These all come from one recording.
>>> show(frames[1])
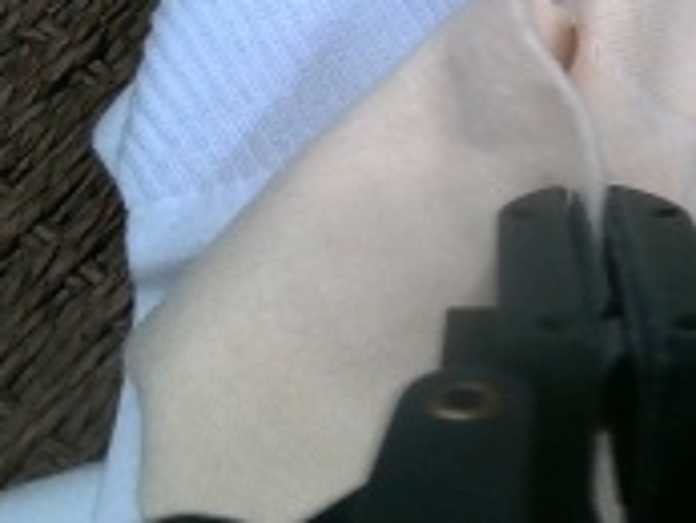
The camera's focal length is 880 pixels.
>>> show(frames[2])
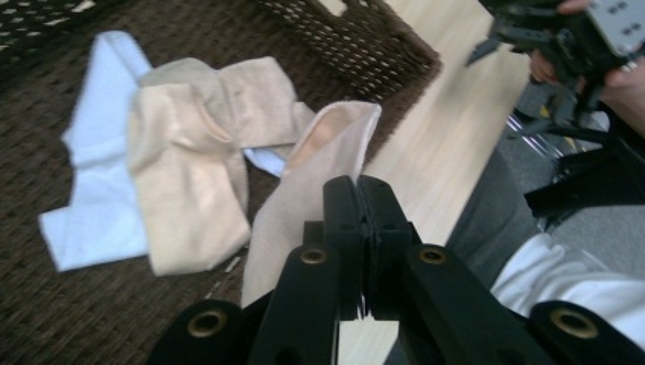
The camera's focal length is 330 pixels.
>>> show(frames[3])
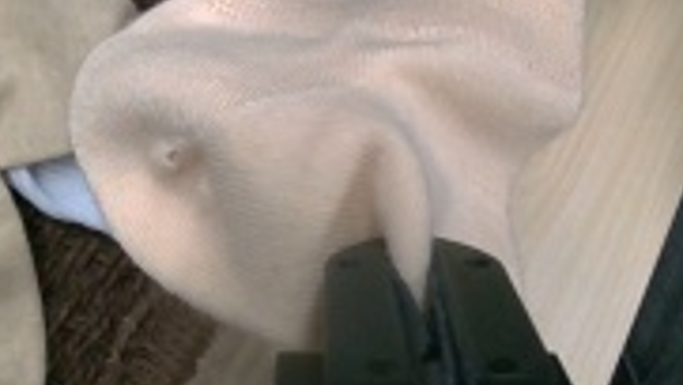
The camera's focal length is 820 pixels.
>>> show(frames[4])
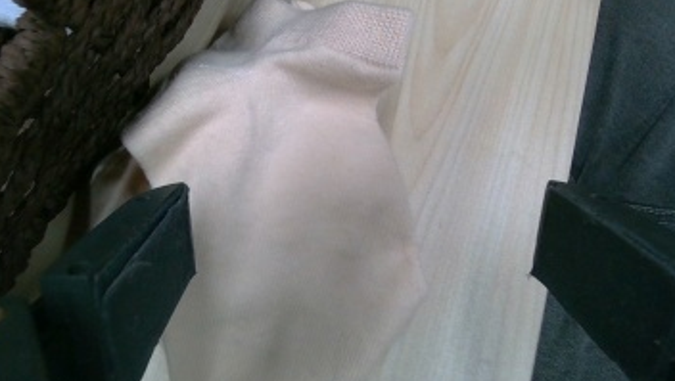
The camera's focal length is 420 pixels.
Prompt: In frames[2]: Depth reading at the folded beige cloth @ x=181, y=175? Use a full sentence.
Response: The folded beige cloth @ x=181, y=175 sits 27.3 centimeters from the camera.

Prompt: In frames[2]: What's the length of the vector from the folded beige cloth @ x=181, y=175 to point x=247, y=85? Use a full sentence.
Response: The distance separating the folded beige cloth @ x=181, y=175 and point x=247, y=85 is roughly 10.2 centimeters.

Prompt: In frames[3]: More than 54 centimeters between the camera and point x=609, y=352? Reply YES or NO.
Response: NO

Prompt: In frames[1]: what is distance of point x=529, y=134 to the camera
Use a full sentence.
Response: The distance from the camera to point x=529, y=134 is 10.9 centimeters.

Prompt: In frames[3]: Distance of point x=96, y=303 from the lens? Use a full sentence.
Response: The z-distance from the camera to point x=96, y=303 is 27.7 centimeters.

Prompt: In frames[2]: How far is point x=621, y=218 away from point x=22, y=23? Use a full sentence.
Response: Measured point to point, point x=621, y=218 and point x=22, y=23 are 188.7 centimeters apart.

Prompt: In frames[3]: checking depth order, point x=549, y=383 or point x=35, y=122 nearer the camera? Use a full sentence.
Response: Checking point x=549, y=383 against point x=35, y=122, the one with less depth is point x=549, y=383.

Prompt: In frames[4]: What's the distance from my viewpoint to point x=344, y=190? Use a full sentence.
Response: Relative to the camera, point x=344, y=190 sits at a depth of 15.7 centimeters.

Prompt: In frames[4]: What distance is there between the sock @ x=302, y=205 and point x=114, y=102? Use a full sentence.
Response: distance from the sock @ x=302, y=205 to point x=114, y=102 is roughly 7.1 centimeters

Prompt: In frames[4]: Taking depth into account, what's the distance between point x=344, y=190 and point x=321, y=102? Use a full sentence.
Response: Measured point to point, point x=344, y=190 and point x=321, y=102 are 3.4 centimeters apart.

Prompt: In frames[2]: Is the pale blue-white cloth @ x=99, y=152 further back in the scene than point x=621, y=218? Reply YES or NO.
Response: NO

